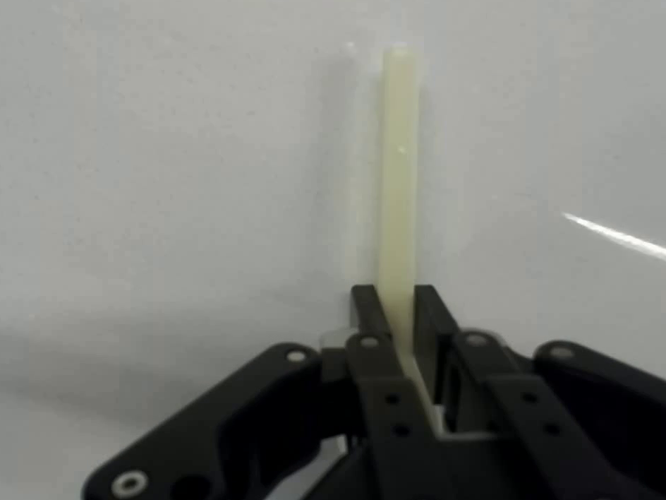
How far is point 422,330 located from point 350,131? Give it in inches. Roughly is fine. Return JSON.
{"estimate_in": 3}
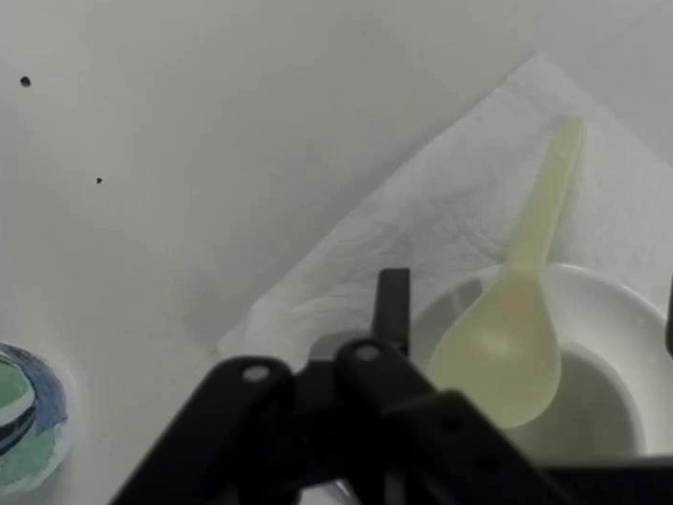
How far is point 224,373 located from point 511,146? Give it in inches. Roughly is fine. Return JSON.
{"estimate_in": 7}
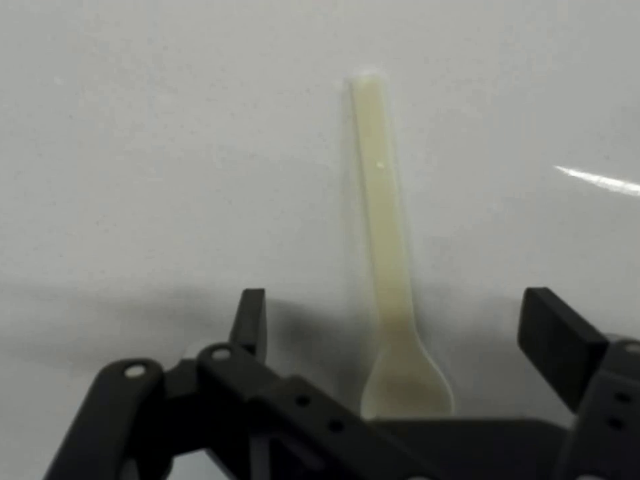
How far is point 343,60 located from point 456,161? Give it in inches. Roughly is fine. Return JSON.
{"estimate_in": 2}
